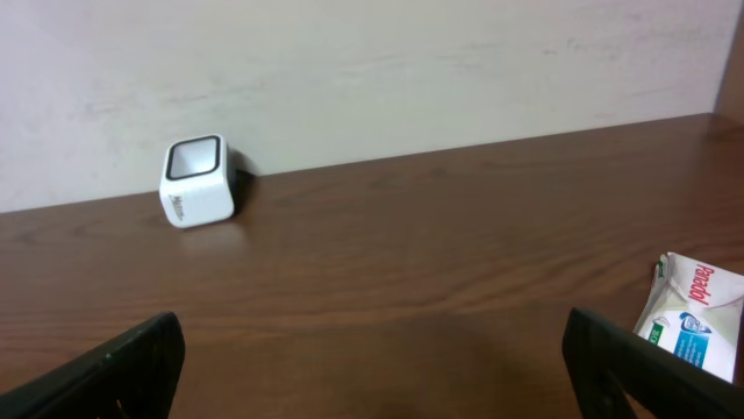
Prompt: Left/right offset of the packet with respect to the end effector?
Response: 8.4 inches to the right

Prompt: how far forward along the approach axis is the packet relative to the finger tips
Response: 4.9 inches

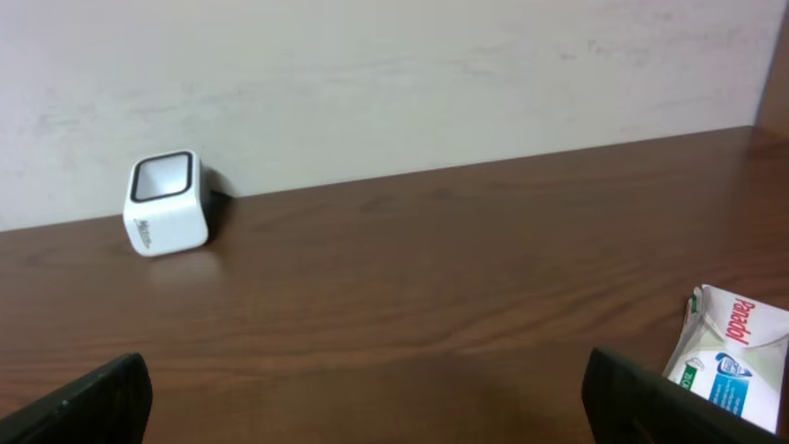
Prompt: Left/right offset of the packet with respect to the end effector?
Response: 8.4 inches to the right

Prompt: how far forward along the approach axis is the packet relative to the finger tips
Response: 4.9 inches

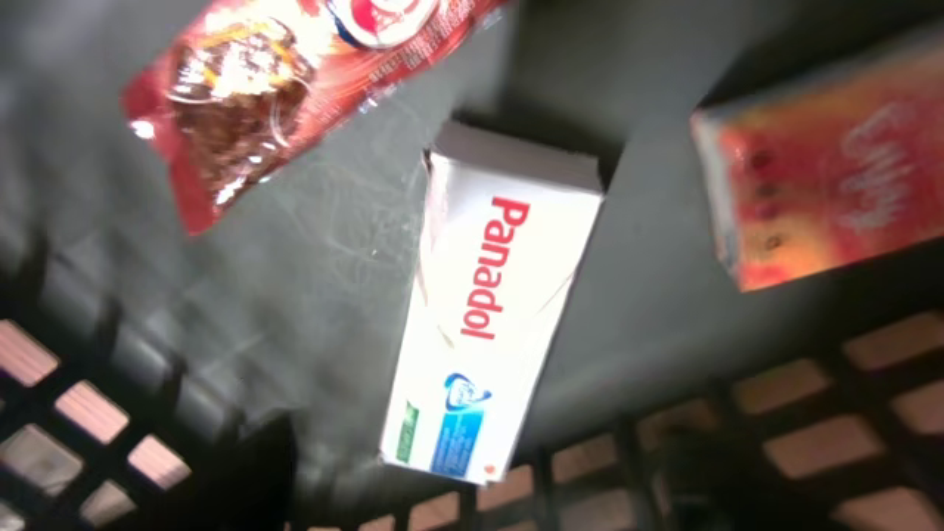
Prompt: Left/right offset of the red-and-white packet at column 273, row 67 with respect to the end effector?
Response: 2.1 inches to the left

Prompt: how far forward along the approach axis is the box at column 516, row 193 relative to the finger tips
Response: 2.3 inches

